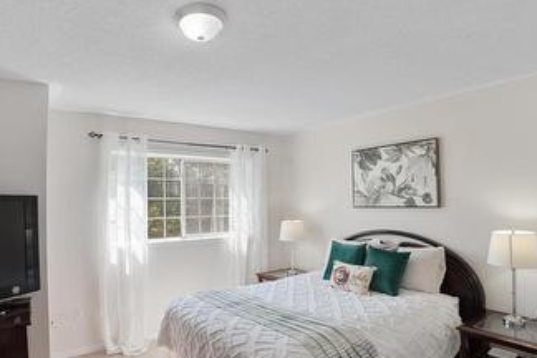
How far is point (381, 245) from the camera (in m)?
3.217
